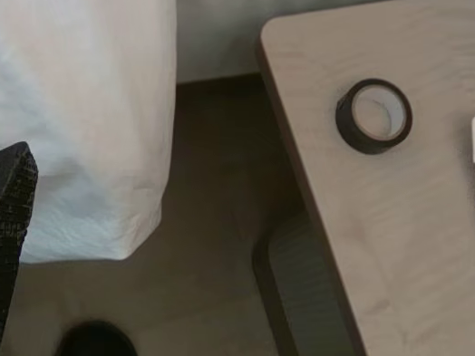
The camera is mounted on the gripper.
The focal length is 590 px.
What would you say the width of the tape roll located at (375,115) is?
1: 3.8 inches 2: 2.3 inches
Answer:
2: 2.3 inches
